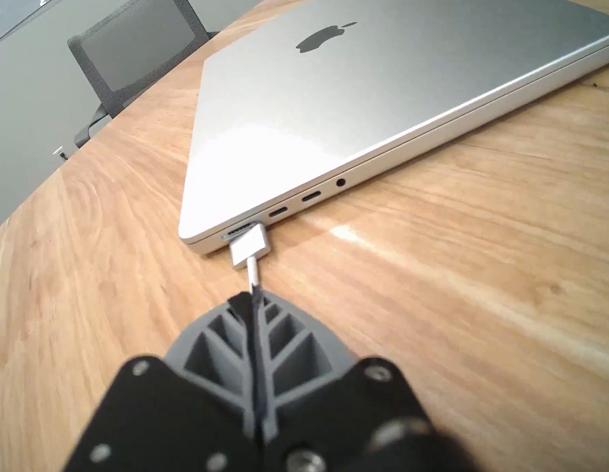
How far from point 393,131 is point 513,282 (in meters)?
0.073

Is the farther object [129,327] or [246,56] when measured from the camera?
[246,56]

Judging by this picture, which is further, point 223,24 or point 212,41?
point 223,24

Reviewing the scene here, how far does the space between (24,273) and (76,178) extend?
0.146 metres

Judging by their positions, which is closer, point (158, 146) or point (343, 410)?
point (343, 410)

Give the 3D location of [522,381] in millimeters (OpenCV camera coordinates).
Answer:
(52, 35, 76)

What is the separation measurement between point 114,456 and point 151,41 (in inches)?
50.47

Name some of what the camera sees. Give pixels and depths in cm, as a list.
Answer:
- laptop [369, 89]: 16.1 cm

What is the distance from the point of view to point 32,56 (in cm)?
148.7

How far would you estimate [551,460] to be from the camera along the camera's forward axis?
0.205 feet

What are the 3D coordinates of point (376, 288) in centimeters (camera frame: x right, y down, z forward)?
(2.3, 1.7, 10.8)

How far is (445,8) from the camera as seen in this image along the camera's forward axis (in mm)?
185

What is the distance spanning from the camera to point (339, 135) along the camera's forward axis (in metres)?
0.148

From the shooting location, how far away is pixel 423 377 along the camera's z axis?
8.6 cm

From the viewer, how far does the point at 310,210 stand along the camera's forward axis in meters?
0.147

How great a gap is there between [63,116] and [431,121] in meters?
2.279

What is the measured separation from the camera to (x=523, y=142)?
120mm

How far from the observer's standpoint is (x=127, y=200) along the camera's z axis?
0.235m
